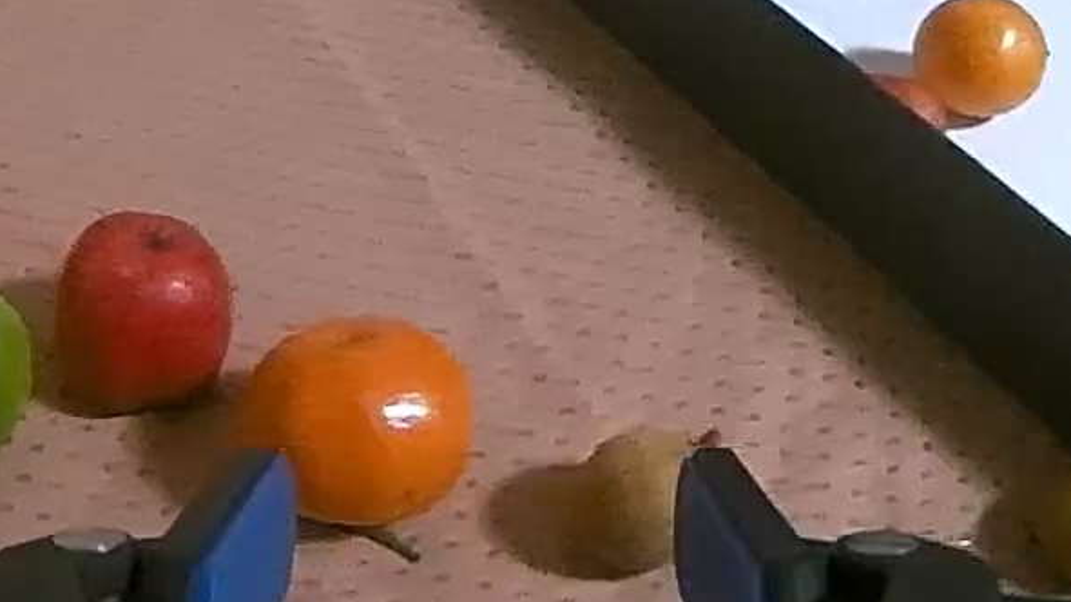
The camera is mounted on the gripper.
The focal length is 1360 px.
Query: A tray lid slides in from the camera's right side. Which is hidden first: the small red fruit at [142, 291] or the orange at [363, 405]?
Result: The orange
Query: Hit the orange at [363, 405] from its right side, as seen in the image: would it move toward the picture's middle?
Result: No
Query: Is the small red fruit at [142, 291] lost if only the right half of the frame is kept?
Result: Yes
